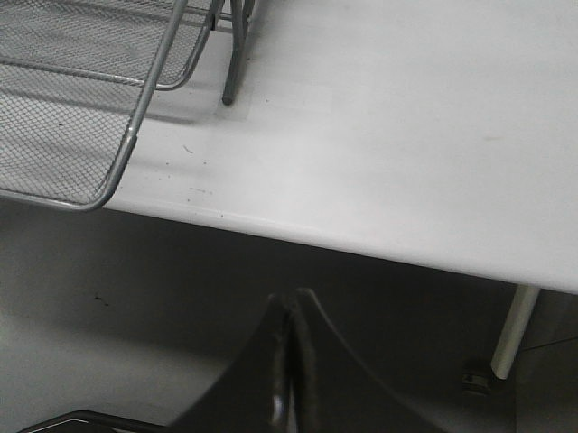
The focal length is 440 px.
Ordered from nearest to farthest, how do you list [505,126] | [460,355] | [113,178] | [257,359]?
[257,359], [113,178], [505,126], [460,355]

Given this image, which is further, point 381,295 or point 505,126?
point 381,295

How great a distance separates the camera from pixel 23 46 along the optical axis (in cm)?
42.8

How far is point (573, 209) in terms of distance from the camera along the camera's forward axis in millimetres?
377

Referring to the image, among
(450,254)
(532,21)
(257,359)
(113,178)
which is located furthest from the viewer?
(532,21)

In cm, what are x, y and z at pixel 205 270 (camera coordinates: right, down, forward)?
(-20.5, 16.3, 112.9)

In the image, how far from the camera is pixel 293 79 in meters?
0.429

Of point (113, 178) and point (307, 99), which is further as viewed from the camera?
point (307, 99)

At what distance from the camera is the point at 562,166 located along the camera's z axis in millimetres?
393

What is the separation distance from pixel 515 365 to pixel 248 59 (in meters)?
0.852

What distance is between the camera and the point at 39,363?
1053 millimetres

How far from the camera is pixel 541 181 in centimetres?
38.7

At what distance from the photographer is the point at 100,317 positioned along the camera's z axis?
109.4 centimetres

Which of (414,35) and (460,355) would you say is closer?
(414,35)

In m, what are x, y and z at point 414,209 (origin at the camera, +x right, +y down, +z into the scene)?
(0.108, 0.003, 0.374)

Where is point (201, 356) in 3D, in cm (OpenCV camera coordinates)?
(-19.8, 35.5, 105.2)

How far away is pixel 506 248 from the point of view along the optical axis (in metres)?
0.362

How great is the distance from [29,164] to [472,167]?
38.6 centimetres

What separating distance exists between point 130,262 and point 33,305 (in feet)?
0.816

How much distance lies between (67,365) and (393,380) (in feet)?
2.476

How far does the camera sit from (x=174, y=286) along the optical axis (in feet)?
3.666

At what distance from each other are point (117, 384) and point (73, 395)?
99 millimetres

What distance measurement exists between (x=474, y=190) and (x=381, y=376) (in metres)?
0.747
